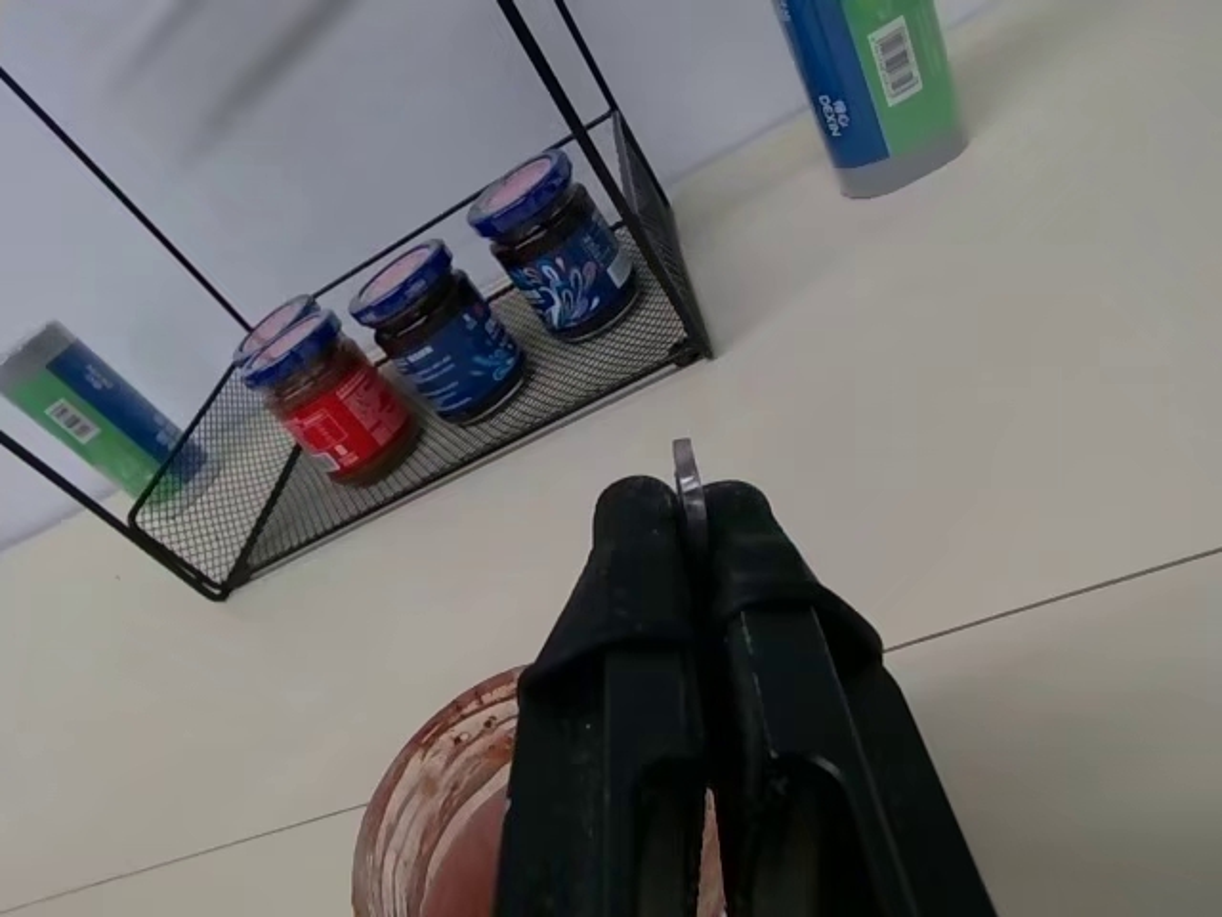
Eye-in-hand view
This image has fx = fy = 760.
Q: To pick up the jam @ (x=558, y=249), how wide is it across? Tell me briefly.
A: Somewhere near 5.3 cm.
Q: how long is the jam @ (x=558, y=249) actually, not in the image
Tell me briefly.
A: Estimated 8.9 cm.
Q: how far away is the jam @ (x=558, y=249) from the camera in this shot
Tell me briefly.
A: Around 35.5 cm.
